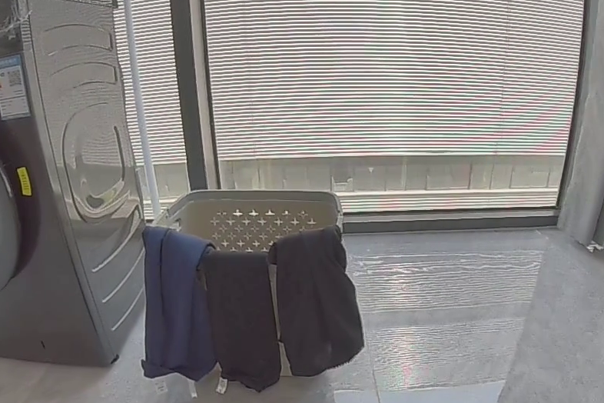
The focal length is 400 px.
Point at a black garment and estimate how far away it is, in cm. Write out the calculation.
Pixel: (320, 324)
Edges: (303, 232), (327, 368)
Apparent size = √((327 - 303)² + (368 - 232)²) = 138 px
True size ≈ 24.9 cm
Distance = focal length × true size / apparent size = 400 × 24.9 / 138 = 72.2 cm
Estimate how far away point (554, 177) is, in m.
1.51
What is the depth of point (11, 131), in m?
0.61
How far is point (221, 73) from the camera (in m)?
1.33
